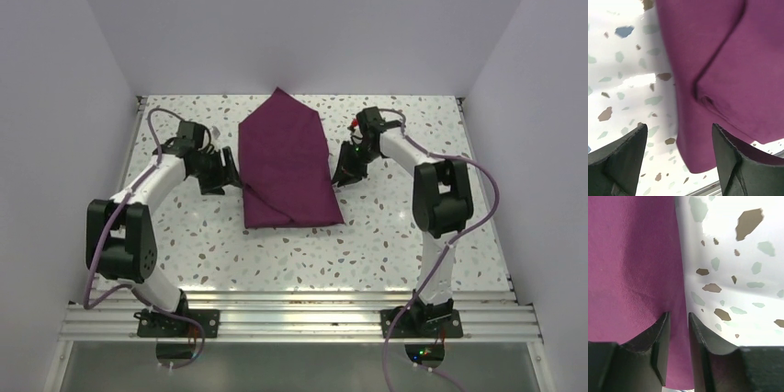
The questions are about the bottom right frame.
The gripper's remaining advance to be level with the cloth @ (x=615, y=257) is 2.1 cm.
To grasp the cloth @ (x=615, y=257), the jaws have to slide left.
